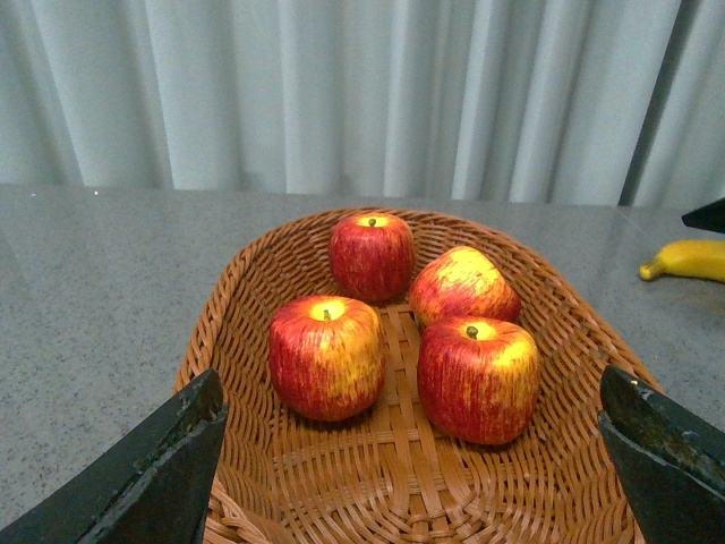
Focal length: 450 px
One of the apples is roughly 63 millimetres across.
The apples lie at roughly 233 millimetres from the camera.
